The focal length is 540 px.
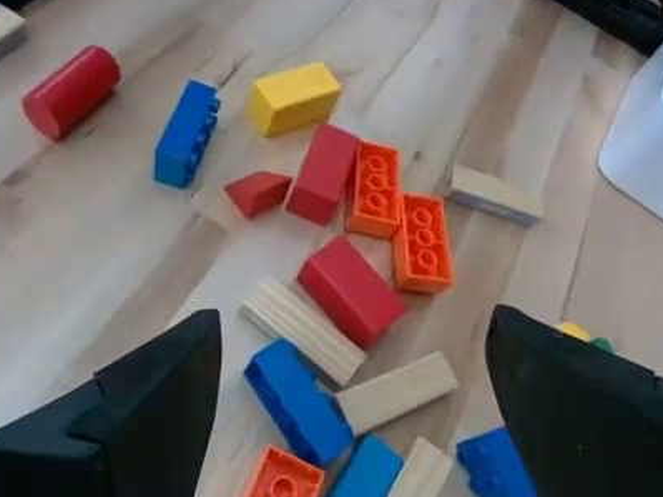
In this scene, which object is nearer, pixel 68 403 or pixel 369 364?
pixel 68 403

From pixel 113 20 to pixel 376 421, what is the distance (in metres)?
0.341

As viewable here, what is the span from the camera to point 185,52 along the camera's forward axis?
0.404 metres

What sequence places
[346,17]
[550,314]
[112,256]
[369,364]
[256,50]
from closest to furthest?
[112,256], [369,364], [550,314], [256,50], [346,17]

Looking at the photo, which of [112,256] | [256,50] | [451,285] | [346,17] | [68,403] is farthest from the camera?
[346,17]

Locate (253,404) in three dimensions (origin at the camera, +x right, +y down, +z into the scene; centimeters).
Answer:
(-4.4, 8.6, 29.6)

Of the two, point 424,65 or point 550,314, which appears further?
point 424,65

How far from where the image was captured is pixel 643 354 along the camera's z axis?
401 mm

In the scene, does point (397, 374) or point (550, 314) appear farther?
point (550, 314)

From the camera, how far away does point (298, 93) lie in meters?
0.377

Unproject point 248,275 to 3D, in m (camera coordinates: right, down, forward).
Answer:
(-0.052, 0.016, 0.332)

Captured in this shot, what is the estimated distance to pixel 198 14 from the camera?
42.6 centimetres

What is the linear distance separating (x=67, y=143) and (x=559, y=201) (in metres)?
0.377

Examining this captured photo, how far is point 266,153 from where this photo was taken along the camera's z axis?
38.2cm

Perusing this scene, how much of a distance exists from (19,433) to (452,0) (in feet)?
1.913

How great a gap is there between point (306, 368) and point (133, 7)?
313mm

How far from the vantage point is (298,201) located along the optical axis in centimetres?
35.2

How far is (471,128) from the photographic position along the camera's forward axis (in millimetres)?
463

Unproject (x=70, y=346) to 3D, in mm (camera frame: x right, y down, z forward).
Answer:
(-139, 52, 279)

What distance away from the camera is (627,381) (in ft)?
0.243

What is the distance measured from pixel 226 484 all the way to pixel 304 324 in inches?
3.69

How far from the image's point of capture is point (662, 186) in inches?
18.06

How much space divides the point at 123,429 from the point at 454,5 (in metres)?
0.571
